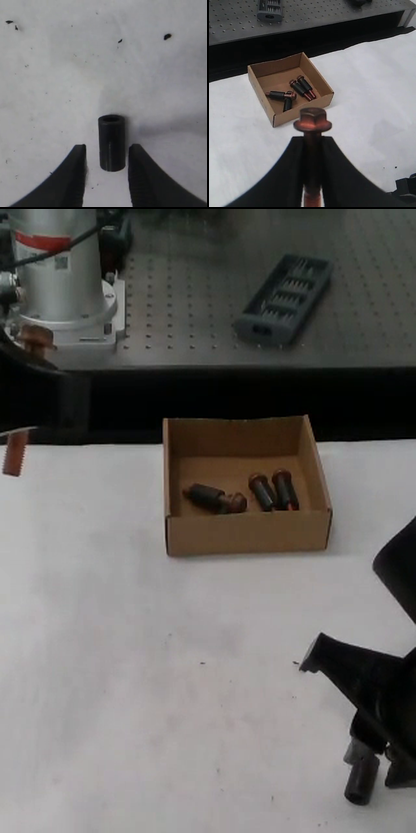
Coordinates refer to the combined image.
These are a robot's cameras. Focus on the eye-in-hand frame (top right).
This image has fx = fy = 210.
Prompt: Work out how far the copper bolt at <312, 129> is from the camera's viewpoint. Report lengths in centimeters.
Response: 10.4cm

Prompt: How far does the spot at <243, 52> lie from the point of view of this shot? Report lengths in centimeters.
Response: 55.9cm

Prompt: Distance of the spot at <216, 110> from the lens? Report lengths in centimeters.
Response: 46.3cm

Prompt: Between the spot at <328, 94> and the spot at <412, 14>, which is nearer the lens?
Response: The spot at <328, 94>

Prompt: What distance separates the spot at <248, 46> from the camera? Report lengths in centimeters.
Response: 55.3cm

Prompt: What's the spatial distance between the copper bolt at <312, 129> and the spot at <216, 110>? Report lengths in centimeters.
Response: 41.5cm

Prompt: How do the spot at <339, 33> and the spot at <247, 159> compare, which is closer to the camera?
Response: The spot at <247, 159>

